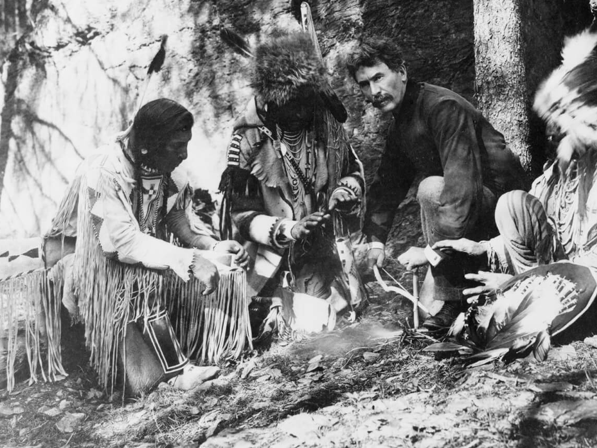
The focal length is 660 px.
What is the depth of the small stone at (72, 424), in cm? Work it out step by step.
Endpoints: (60, 432), (80, 412)
Physical size ≈ 13.4 cm
Apparent size = √((80 − 60)² + (432 − 412)²) = 28 px
Distance from the camera = focal length × physical size ÷ apparent size = 660 × 13.4 ÷ 28 = 315.9 cm
